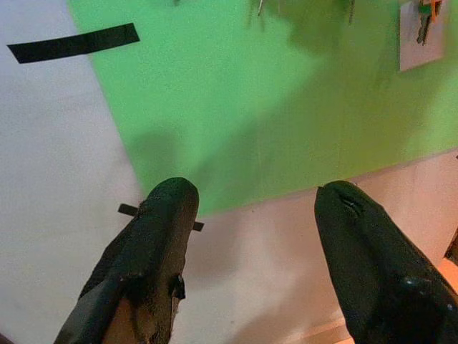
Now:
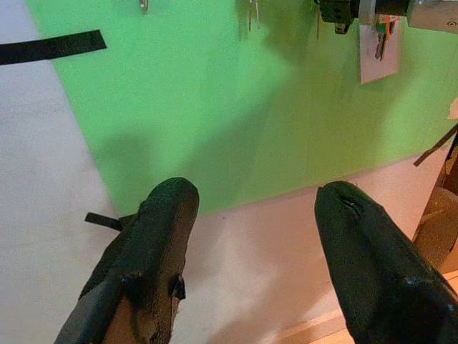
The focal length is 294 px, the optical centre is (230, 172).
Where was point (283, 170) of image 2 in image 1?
[315, 164]
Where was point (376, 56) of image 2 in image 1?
[418, 41]
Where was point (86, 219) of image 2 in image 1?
[119, 210]
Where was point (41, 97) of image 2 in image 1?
[78, 91]
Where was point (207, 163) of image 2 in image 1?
[237, 155]
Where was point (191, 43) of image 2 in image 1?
[222, 33]
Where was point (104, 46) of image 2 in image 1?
[137, 39]
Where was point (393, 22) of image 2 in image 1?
[439, 2]
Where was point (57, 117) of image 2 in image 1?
[92, 111]
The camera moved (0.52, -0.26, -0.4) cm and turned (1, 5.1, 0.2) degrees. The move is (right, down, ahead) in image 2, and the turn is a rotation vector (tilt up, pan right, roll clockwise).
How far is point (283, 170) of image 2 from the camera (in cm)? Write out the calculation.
Match in image 1: (315, 164)
Lens distortion: small
With the camera's turn undone = (315, 164) rotated by (-1, -5.1, -0.2) degrees = (287, 169)
Shift in x = 287 - 283 = 4 px, too small to triangulate
Estimated depth ≈ 44.0 cm
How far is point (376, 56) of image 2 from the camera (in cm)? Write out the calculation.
Match in image 1: (418, 41)
Lens distortion: small
With the camera's turn undone = (418, 41) rotated by (-1, -5.1, -0.2) degrees = (381, 53)
Shift in x = 381 - 376 = 5 px, too small to triangulate
Estimated depth ≈ 38.2 cm
